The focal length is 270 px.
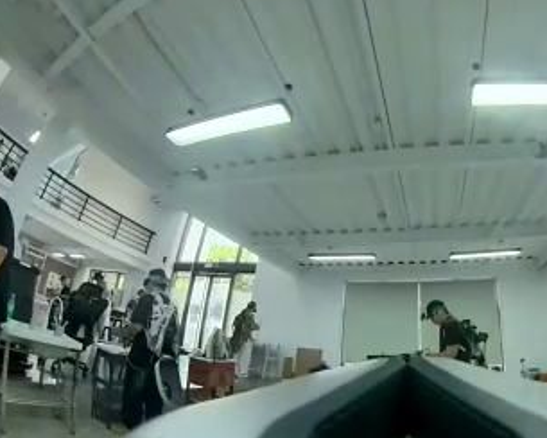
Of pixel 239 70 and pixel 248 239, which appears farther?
pixel 248 239

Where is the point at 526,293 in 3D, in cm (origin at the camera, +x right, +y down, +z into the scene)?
(445.2, 146.3, 336.3)

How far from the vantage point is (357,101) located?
191.8cm

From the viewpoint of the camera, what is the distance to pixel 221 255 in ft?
21.424

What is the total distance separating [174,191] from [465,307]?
5.002 m

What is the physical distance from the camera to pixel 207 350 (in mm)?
3750

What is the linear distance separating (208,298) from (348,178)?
483.6 cm

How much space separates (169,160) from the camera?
3396 millimetres

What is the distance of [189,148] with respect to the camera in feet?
10.083

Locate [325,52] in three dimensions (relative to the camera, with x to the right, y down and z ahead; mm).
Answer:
(262, -1097, 1648)

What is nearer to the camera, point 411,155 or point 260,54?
point 260,54

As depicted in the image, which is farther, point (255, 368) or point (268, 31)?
point (255, 368)

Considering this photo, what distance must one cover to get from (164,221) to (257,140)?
5.235m

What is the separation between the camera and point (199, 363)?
3606 mm

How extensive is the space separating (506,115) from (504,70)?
0.445 m

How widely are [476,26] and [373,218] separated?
278.5cm

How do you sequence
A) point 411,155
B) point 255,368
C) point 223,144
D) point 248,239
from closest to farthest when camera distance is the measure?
1. point 411,155
2. point 223,144
3. point 248,239
4. point 255,368

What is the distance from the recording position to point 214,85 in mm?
2184

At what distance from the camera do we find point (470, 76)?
4.455ft

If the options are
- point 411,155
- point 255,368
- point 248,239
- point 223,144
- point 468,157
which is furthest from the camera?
point 255,368

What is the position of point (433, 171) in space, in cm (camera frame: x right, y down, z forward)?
(154.5, -50.1, 235.5)

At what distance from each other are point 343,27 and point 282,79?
0.624 metres

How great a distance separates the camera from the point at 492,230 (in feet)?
9.598
